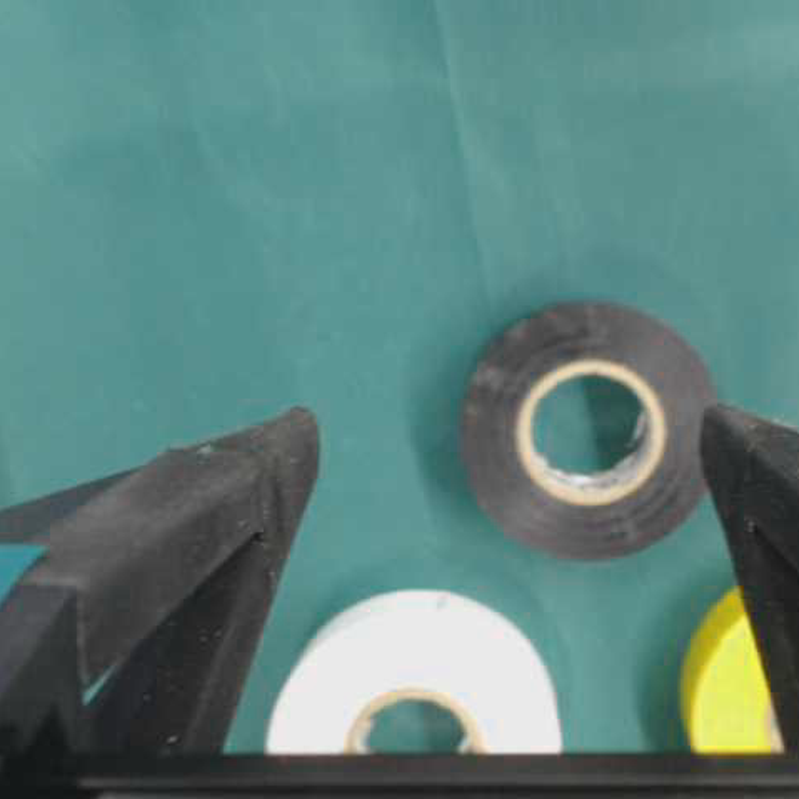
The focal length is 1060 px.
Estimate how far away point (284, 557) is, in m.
0.153
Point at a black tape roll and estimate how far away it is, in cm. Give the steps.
Position in the image: (591, 516)
Endpoints: (573, 558), (598, 304)
Span in pixels = sqrt((598 - 573)^2 + (558 - 304)^2) = 255 px
Real span ≈ 6.6 cm
Distance from the camera = focal length * real span / span in pixels = 1060 * 6.6 / 255 = 27.4 cm
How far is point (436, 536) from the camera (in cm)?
29.5
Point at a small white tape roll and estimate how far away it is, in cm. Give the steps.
Position in the image: (439, 648)
Endpoints: (292, 672), (547, 672)
Span in pixels = 547 - 292 = 255 px
Real span ≈ 6.8 cm
Distance from the camera = focal length * real span / span in pixels = 1060 * 6.8 / 255 = 28.3 cm
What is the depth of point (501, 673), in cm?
27.9
